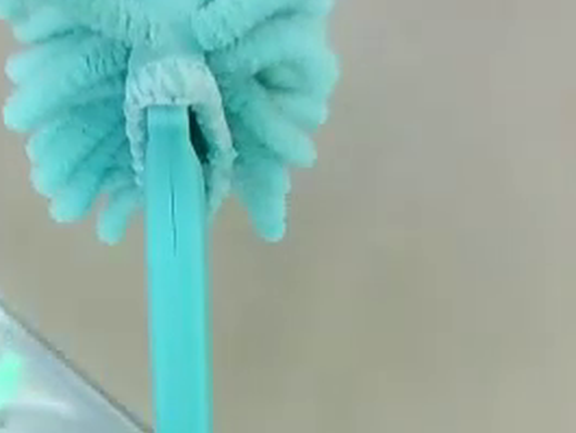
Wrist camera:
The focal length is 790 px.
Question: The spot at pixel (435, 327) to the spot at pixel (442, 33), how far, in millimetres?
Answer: around 157 mm

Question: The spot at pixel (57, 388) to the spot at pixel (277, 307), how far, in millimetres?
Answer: around 232 mm

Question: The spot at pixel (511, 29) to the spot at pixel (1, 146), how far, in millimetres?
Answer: around 249 mm

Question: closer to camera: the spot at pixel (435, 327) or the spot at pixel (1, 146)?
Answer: the spot at pixel (1, 146)

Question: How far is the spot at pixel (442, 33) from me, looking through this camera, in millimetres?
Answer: around 361 mm

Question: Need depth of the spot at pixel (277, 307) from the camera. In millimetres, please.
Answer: around 400 mm

